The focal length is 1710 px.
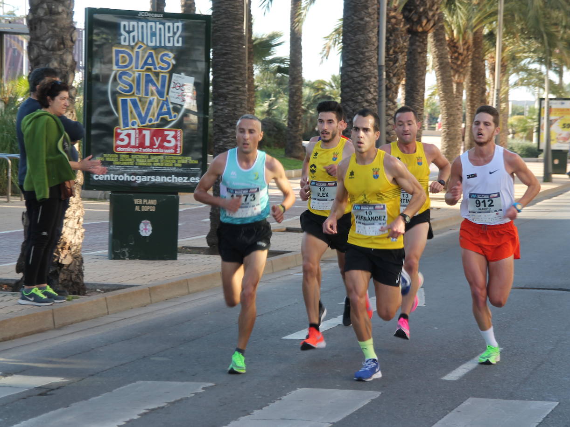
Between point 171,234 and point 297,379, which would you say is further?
point 171,234

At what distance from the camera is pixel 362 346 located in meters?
12.1

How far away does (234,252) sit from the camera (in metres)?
13.1

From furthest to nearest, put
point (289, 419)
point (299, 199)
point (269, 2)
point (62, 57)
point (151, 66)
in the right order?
point (269, 2)
point (299, 199)
point (151, 66)
point (62, 57)
point (289, 419)

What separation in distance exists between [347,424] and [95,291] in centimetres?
888

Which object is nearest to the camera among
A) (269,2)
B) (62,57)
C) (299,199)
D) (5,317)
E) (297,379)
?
(297,379)

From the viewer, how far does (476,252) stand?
13036 mm

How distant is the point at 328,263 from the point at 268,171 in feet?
40.6

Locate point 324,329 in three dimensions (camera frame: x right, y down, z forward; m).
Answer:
(0.36, 1.07, 15.68)

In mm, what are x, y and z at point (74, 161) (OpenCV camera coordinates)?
(-2025, -501, 16422)

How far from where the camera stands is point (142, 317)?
16980 mm

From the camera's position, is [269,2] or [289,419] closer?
[289,419]

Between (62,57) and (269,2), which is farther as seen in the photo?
(269,2)

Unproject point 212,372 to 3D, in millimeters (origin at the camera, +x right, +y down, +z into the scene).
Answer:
(-536, 1171, 12567)

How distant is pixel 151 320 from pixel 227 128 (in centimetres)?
971

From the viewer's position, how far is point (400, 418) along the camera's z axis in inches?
400

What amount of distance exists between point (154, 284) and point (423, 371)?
22.8 ft

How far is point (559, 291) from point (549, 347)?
230 inches

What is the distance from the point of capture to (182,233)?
30.3 meters

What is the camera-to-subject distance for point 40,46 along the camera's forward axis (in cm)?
1752

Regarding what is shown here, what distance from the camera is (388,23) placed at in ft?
128

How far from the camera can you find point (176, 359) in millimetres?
13382

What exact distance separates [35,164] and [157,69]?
768cm
